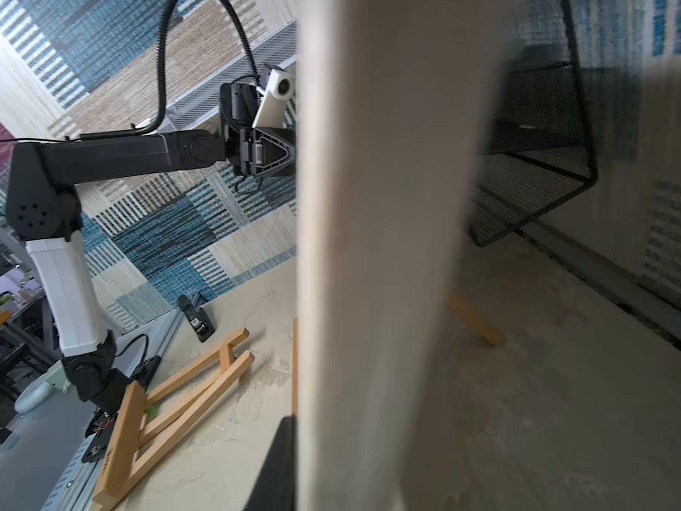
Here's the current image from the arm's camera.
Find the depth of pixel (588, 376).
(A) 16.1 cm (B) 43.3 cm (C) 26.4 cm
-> C
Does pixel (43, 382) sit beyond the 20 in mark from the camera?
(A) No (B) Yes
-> B
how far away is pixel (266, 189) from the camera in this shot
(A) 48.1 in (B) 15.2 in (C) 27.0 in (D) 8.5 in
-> C
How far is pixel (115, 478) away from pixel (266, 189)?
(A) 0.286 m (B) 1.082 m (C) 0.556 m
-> C
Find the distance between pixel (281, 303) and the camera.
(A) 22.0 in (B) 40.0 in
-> A
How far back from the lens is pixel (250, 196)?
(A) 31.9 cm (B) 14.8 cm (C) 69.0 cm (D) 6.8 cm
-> C
